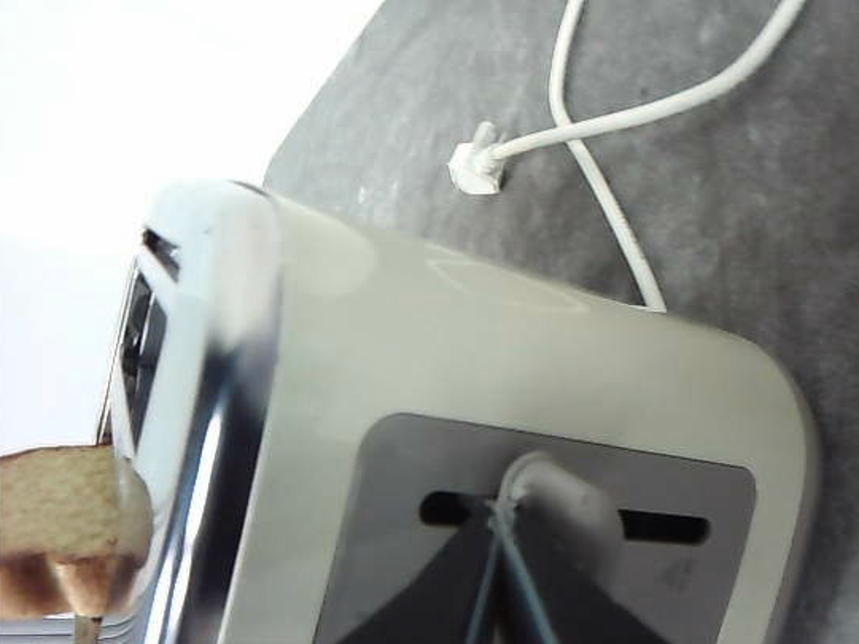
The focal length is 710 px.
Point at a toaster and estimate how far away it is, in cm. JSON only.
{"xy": [330, 377], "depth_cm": 13.0}
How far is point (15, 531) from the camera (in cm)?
20.5
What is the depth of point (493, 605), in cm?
11.2
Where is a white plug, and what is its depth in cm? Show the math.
Location: (474, 170)
Opposite edges: (476, 131), (476, 194)
Apparent size = 194 − 131 = 63 px
True size ≈ 3.7 cm
Distance = focal length × true size ÷ apparent size = 710 × 3.7 ÷ 63 = 41.7 cm
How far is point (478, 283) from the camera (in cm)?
16.2
